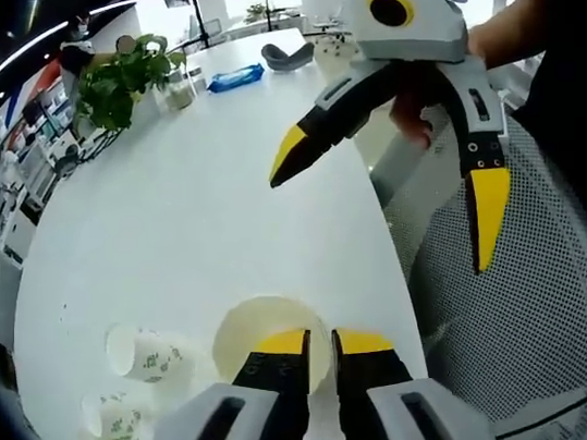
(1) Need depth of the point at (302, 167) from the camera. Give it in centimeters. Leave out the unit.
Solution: 17.8
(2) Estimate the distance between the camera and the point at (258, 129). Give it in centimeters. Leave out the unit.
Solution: 42.7
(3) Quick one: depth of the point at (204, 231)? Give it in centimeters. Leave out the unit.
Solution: 30.4
